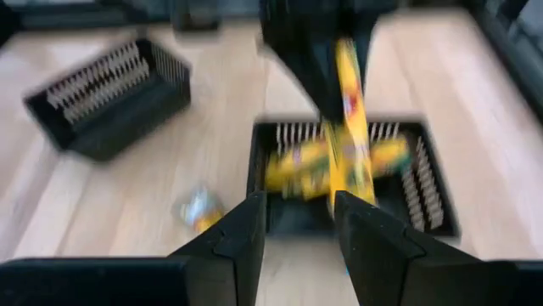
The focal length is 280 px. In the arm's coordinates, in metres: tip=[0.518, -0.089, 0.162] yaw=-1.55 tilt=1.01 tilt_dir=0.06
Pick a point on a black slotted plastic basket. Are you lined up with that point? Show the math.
Black slotted plastic basket: at (106, 104)
Where the gripper would land, going straight down: (298, 287)
Offset right in the image ≈ -0.235 m
Offset up in the image ≈ 0.211 m
Image right, in the arm's axes = (cos(yaw), sin(yaw)) = (cos(-1.55), sin(-1.55)) = (0.021, -1.000)
Image up, in the arm's axes = (-sin(yaw), cos(yaw)) = (1.000, 0.021)
Move = offset right × image right + offset up × image up = -0.235 × (0.021, -1.000) + 0.211 × (1.000, 0.021) = (0.206, 0.239) m
New position = tip + move = (0.518, -0.089) + (0.206, 0.239) = (0.724, 0.150) m
Distance to move = √(0.206² + 0.239²) = 0.316 m
Lined up (within 0.02 m)? 0.316 ≥ 0.02, so no
